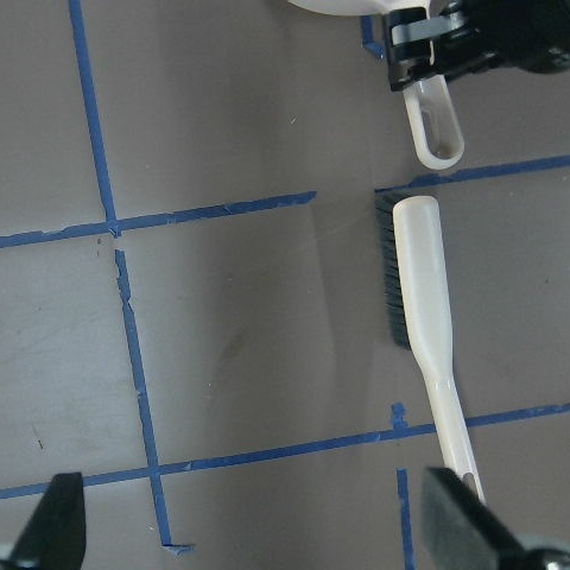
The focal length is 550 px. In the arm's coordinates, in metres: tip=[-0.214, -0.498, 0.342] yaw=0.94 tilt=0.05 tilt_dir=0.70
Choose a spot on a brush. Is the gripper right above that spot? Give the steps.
Brush: pixel (407, 219)
Where the gripper would land: (204, 302)
Error right in the image ≈ 0.168 m
Error up in the image ≈ 0.072 m
Image right, in the arm's axes = (cos(yaw), sin(yaw)) = (cos(0.94), sin(0.94)) = (0.590, 0.808)
Image up, in the arm's axes = (-sin(yaw), cos(yaw)) = (-0.808, 0.590)
Move = error right × image right + error up × image up = 0.168 × (0.590, 0.808) + 0.072 × (-0.808, 0.590) = (0.041, 0.178) m
New position = tip + move = (-0.214, -0.498) + (0.041, 0.178) = (-0.173, -0.320) m
Distance to move = √(0.041² + 0.178²) = 0.183 m
Lined up (within 0.02 m)? 0.183 ≥ 0.02, so no
